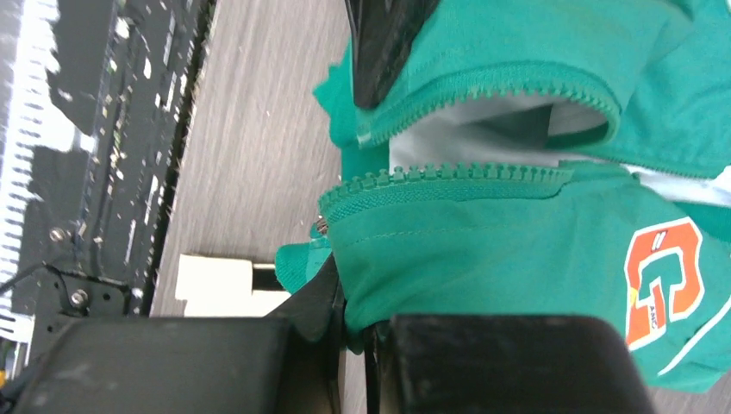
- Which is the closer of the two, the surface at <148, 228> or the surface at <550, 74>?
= surface at <550, 74>
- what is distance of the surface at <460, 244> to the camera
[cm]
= 8.1
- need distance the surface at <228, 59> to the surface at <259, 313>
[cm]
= 20.6
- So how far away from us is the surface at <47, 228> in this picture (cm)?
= 30.5
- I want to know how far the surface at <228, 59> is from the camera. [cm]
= 29.3
